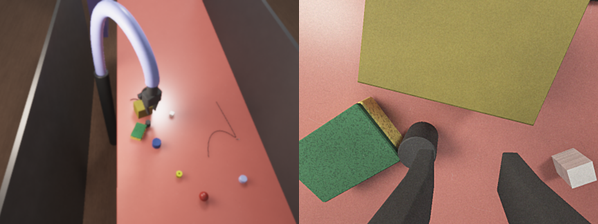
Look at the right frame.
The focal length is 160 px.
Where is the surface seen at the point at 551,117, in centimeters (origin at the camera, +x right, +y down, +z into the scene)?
(9.4, 0.5, 15.1)

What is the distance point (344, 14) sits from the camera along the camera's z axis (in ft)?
0.401

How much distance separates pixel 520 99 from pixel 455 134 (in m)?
0.090

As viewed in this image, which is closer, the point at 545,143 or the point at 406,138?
the point at 406,138

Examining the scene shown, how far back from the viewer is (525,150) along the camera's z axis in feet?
0.531

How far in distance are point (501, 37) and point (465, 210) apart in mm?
185

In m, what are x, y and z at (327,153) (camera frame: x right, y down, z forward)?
(-0.097, 0.033, 0.130)

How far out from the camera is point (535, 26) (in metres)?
0.064

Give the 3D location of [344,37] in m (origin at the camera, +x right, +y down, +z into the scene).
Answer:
(-0.083, -0.059, 0.127)

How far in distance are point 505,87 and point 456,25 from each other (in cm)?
3.4

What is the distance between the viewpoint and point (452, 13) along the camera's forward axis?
0.205 feet

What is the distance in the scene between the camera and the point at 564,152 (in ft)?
0.529

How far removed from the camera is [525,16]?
0.063m

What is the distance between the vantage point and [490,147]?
160 mm

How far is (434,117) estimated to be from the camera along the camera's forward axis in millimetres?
150

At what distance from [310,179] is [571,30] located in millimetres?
203

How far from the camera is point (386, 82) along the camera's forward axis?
7.1cm

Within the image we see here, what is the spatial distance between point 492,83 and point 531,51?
2.0cm

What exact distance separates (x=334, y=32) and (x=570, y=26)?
6.05 inches
